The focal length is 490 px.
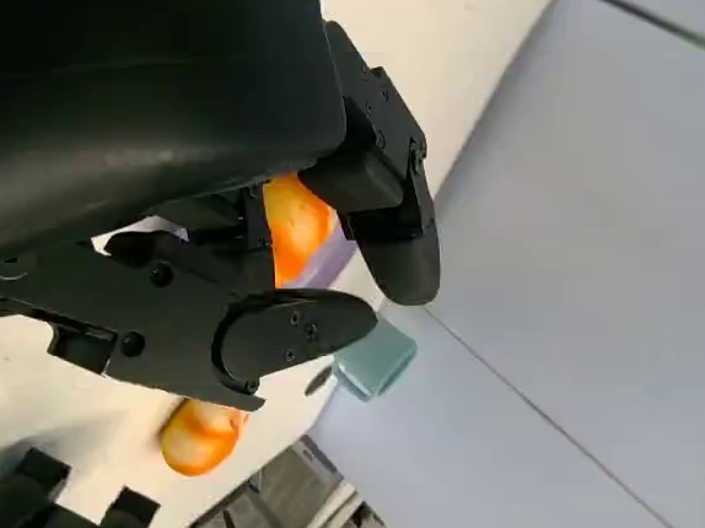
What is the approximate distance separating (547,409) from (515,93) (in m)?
0.347

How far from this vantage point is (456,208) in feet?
1.810

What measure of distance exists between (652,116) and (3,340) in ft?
1.608

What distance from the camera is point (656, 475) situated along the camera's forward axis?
19.07 inches

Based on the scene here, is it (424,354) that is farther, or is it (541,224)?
(424,354)

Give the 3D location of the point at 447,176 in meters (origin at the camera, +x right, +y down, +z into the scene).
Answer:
(0.107, -0.100, 0.548)

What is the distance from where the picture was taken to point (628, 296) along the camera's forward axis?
46.1 centimetres

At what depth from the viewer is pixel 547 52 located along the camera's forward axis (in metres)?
0.449

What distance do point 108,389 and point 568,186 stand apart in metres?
0.433

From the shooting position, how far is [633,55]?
40.7 cm

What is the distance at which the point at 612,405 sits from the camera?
49.6cm

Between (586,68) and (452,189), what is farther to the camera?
(452,189)

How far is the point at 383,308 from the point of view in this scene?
661 mm

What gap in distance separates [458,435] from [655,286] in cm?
31.1

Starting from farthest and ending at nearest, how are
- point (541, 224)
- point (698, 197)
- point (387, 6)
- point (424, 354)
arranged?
1. point (424, 354)
2. point (541, 224)
3. point (698, 197)
4. point (387, 6)

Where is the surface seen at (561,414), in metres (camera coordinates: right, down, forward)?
(0.234, 0.169, 0.535)

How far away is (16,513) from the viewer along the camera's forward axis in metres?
0.265

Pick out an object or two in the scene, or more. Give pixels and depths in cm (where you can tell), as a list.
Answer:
- loose bread (198, 434): 39.4 cm
- plated bread (295, 224)
